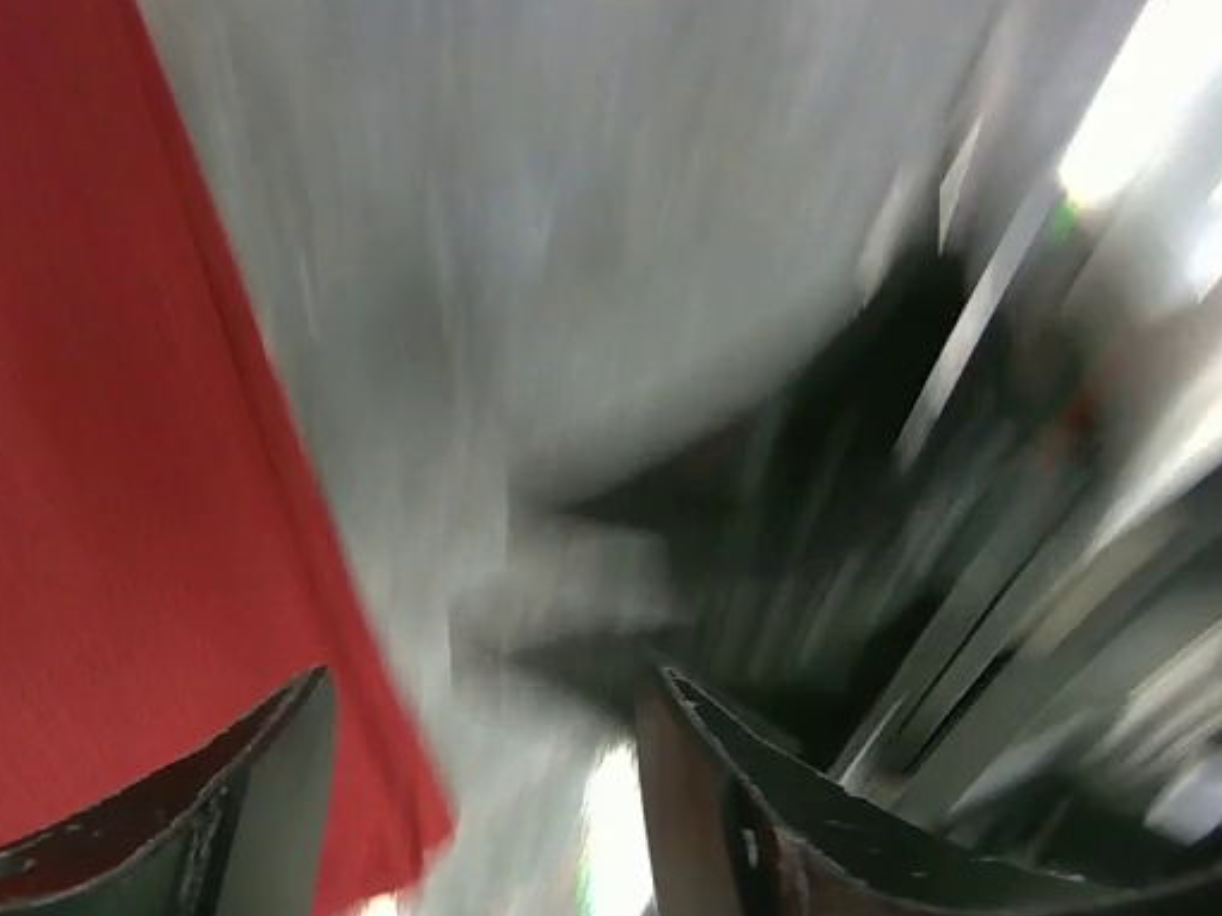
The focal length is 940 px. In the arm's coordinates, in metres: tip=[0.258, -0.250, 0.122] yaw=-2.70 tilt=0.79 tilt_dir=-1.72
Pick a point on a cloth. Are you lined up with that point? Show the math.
Cloth: pixel (27, 541)
Where the gripper would land if lowered vertically: (289, 563)
Error right in the picture ≈ -0.058 m
Error up in the picture ≈ 0.012 m
Picture right, in the arm's axes = (cos(yaw), sin(yaw)) = (cos(-2.70), sin(-2.70)) = (-0.904, -0.427)
Picture up, in the arm's axes = (-sin(yaw), cos(yaw)) = (0.427, -0.904)
Move = error right × picture right + error up × picture up = -0.058 × (-0.904, -0.427) + 0.012 × (0.427, -0.904) = (0.058, 0.014) m
Target = tip + move = (0.258, -0.250) + (0.058, 0.014) = (0.316, -0.236) m
Distance to move = √(0.058² + 0.014²) = 0.060 m
Lined up (within 0.02 m)? 0.060 ≥ 0.02, so no
